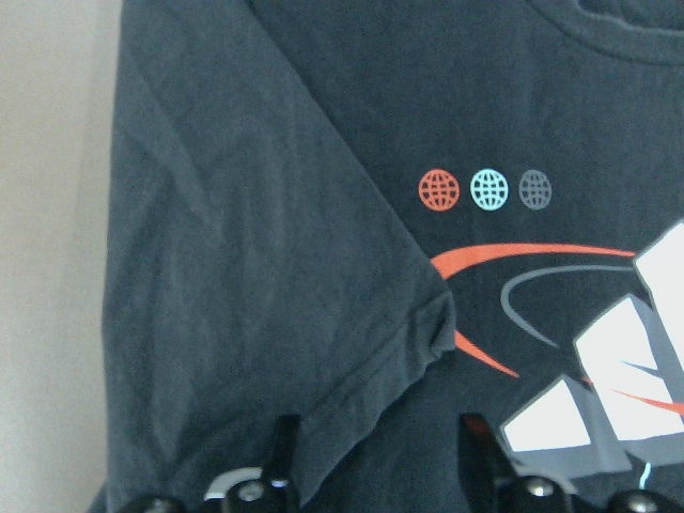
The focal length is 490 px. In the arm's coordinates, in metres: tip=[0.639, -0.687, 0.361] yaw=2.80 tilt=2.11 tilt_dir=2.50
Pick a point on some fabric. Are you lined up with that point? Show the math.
Fabric: at (487, 200)
Spot straight below the gripper: (383, 435)
Offset right in the picture ≈ 0.084 m
Offset up in the picture ≈ -0.095 m (measured in the arm's xy plane; from this camera angle, the point appears above the landing spot)
Picture right, in the arm's axes = (cos(yaw), sin(yaw)) = (cos(2.80), sin(2.80)) = (-0.942, 0.335)
Picture up, in the arm's axes = (-sin(yaw), cos(yaw)) = (-0.335, -0.942)
Move = offset right · picture right + offset up · picture up = 0.084 · (-0.942, 0.335) + (-0.095) · (-0.335, -0.942) = (-0.047, 0.118) m
New position = tip + move = (0.639, -0.687) + (-0.047, 0.118) = (0.592, -0.569) m
Distance to move = √((-0.047)² + 0.118²) = 0.127 m
Lined up (within 0.02 m)? 0.127 ≥ 0.02, so no
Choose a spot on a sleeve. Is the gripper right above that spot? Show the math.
Sleeve: at (271, 291)
Spot straight below the gripper: (383, 435)
Offset right in the picture ≈ -0.015 m
Offset up in the picture ≈ -0.048 m (measured in the arm's xy plane; from this camera angle, the point appears above the landing spot)
Picture right, in the arm's axes = (cos(yaw), sin(yaw)) = (cos(2.80), sin(2.80)) = (-0.942, 0.335)
Picture up, in the arm's axes = (-sin(yaw), cos(yaw)) = (-0.335, -0.942)
Move = offset right · picture right + offset up · picture up = -0.015 · (-0.942, 0.335) + (-0.048) · (-0.335, -0.942) = (0.030, 0.040) m
New position = tip + move = (0.639, -0.687) + (0.030, 0.040) = (0.669, -0.647) m
Distance to move = √(0.030² + 0.040²) = 0.050 m
Lined up (within 0.02 m)? 0.050 ≥ 0.02, so no
